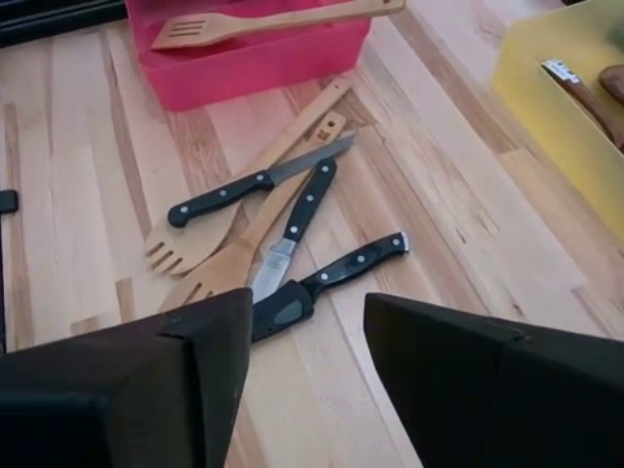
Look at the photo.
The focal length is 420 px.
<question>Find the distance between the surface at (3,72) and the camera. (in cm) Tell me briefly.</question>
<answer>That's 49.3 cm.</answer>
<question>Check: the surface at (514,286) nearer than 88 cm to camera?</question>
<answer>yes</answer>
<question>Which one is more in the foreground, the surface at (38,138) or the surface at (615,39)? Tell me briefly.</question>
<answer>The surface at (38,138) is nearer.</answer>
<question>Please tell me the depth of the surface at (34,315) as seen from the camera. (in cm) Tell me briefly.</question>
<answer>It's about 35.0 cm away.</answer>
<question>Range to the surface at (384,206), in cm? Tell me briefly.</question>
<answer>Looks like 42.0 cm.</answer>
<question>Please determine how far apart the surface at (384,206) and the surface at (615,39) are. (in cm) Tell me briefly.</question>
<answer>Around 36.7 cm, point to point.</answer>
<question>Checking: how far is the surface at (326,359) from my camera right now, in cm? Tell me briefly.</question>
<answer>Roughly 34.6 cm.</answer>
